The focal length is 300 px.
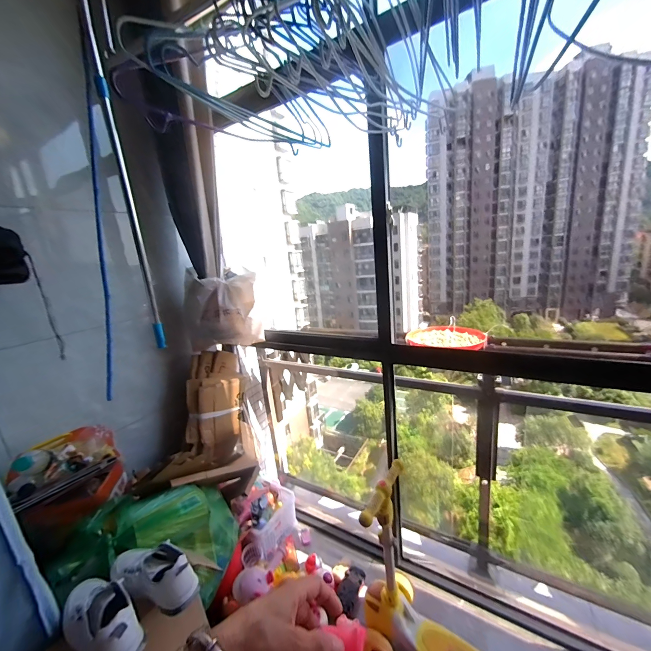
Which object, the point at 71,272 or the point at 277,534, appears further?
the point at 277,534

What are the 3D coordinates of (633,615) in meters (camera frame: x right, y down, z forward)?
(1.127, 1.061, 1.081)

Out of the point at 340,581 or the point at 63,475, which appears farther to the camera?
the point at 340,581

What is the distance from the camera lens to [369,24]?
0.427 meters

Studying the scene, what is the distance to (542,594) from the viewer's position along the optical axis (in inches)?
47.50

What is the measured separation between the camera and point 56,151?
1.101 metres

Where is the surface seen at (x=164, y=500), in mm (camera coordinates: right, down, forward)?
(-514, 558, 944)

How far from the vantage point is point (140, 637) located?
0.601 m

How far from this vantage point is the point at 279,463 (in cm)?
181.7

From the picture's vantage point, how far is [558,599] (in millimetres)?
1169

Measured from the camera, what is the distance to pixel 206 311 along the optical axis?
124.3 centimetres

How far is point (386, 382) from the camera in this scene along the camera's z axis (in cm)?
114.9

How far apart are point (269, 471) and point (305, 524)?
1.228 feet

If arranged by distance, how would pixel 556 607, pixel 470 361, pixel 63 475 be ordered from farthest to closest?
pixel 556 607
pixel 470 361
pixel 63 475

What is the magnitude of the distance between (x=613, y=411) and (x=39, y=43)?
2.213m

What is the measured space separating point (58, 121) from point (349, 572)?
216.7 cm

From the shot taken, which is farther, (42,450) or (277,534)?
(277,534)

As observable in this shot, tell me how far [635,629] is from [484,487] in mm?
660

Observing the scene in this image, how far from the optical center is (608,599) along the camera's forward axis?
3.752 ft

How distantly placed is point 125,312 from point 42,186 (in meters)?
0.508

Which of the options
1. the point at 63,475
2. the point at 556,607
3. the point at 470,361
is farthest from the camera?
the point at 556,607

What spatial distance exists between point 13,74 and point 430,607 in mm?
2407

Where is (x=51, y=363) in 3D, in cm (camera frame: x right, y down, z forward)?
(-97.6, 13.5, 105.4)
